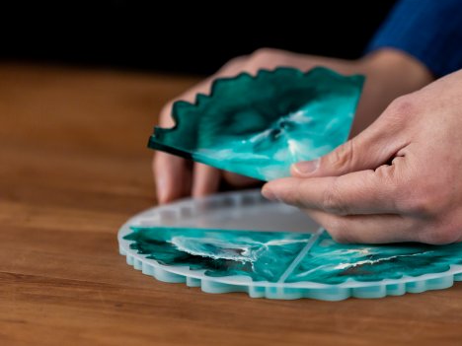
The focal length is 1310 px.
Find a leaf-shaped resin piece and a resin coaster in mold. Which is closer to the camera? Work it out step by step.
Leaf-shaped resin piece: at (265, 120), depth ≈ 69.0 cm
Resin coaster in mold: at (296, 252), depth ≈ 61.9 cm
Depths: 61.9 < 69.0
Closer: resin coaster in mold
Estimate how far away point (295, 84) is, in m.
0.71
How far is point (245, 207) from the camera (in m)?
0.71
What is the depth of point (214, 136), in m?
0.67
